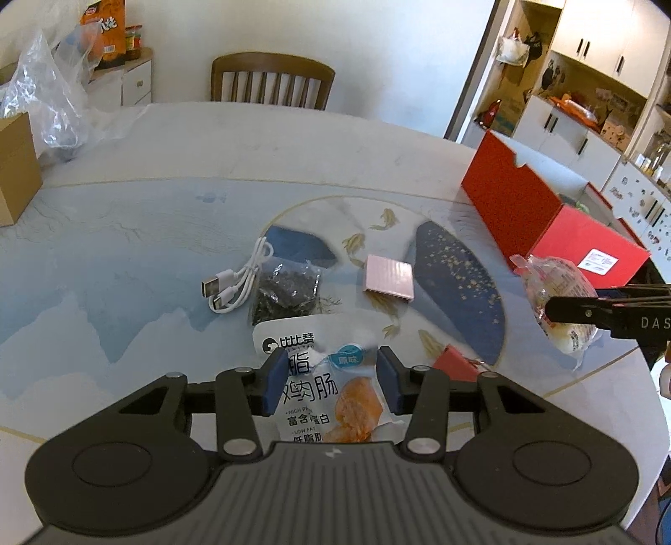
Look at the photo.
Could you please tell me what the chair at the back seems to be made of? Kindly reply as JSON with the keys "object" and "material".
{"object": "chair", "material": "wood"}
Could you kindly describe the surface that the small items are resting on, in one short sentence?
They are on a glossy, rounded table with a pale marble look and blue mountain-like patterns.
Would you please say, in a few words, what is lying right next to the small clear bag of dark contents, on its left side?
A coiled white USB cable
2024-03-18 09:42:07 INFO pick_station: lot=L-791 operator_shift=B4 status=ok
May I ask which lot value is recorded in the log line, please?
L-791
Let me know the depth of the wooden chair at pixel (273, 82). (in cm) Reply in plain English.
101.4 cm.
